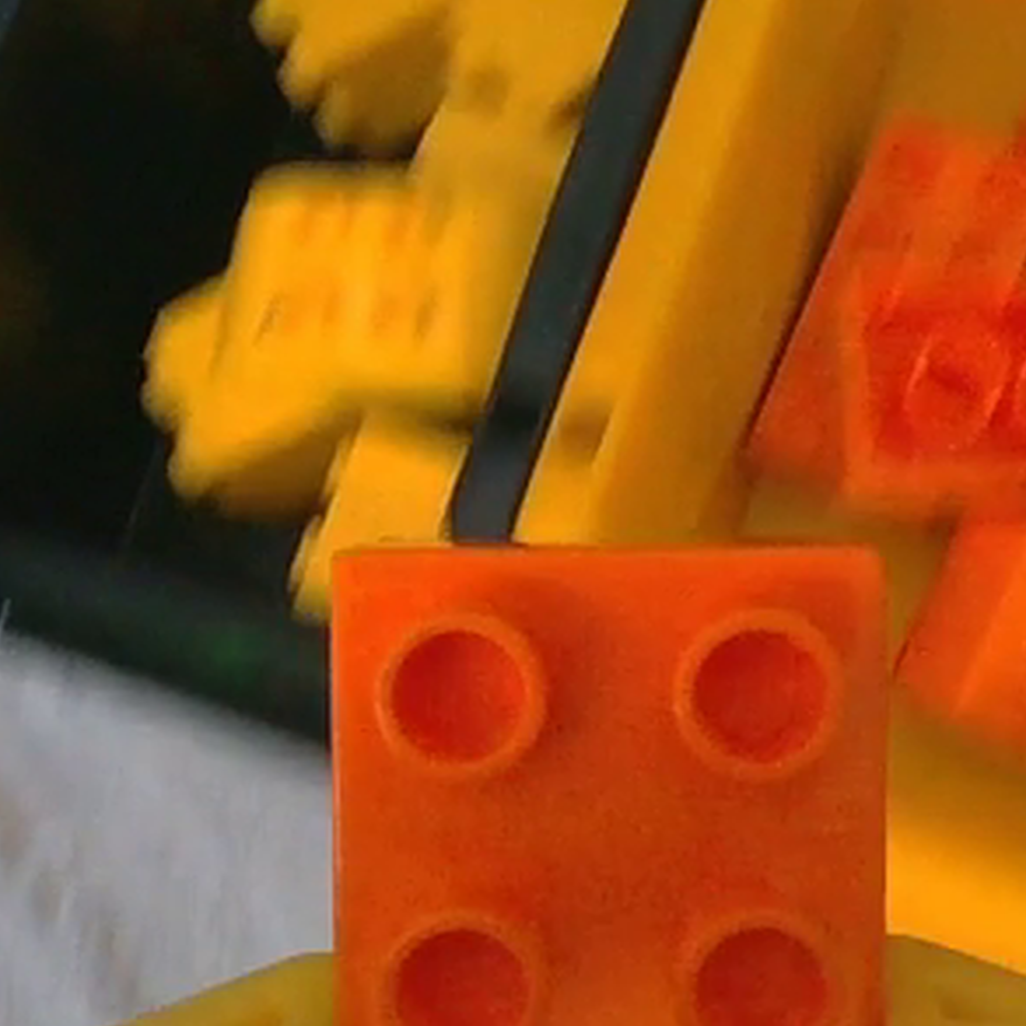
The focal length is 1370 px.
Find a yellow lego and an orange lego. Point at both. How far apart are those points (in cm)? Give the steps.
Yellow lego: pixel (534, 29), depth ≈ 24.5 cm
Orange lego: pixel (611, 814), depth ≈ 7.0 cm
Offset across the image ≈ 10.1 cm
Depth offset = 24.5 − 7.0 = 17.5 cm
Distance = √(offset across the image² + depth offset²) = √(10.1² + 17.5²) = 20.2 cm
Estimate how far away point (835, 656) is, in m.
0.069
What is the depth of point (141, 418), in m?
0.267
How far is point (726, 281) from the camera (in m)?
0.192
